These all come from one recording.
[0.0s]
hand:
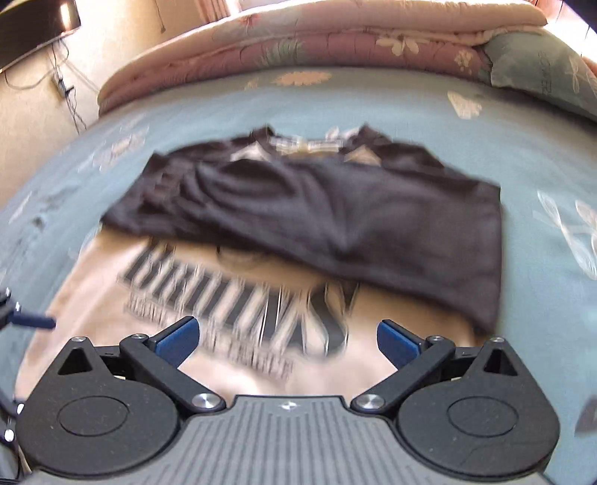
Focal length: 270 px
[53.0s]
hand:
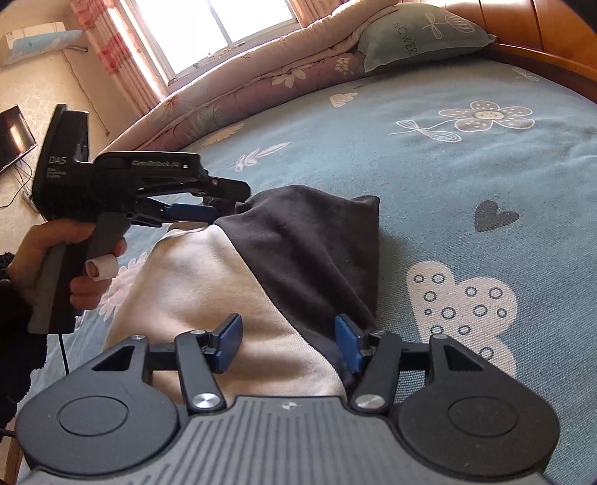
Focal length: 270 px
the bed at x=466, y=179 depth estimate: 22 cm
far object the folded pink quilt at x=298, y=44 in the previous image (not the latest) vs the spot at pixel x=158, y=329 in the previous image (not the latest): the folded pink quilt at x=298, y=44 in the previous image (not the latest)
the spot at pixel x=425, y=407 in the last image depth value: 5 cm
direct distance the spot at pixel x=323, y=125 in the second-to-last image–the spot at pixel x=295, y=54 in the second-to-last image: 47 cm
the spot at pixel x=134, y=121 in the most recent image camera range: 230 cm
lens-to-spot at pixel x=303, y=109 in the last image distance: 63 cm
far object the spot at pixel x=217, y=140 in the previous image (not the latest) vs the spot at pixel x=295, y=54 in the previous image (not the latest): the spot at pixel x=295, y=54 in the previous image (not the latest)
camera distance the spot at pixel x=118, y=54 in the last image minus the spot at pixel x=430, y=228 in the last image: 153 cm
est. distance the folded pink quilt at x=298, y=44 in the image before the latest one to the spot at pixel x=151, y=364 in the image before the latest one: 86 cm
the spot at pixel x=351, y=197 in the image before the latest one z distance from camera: 25 cm
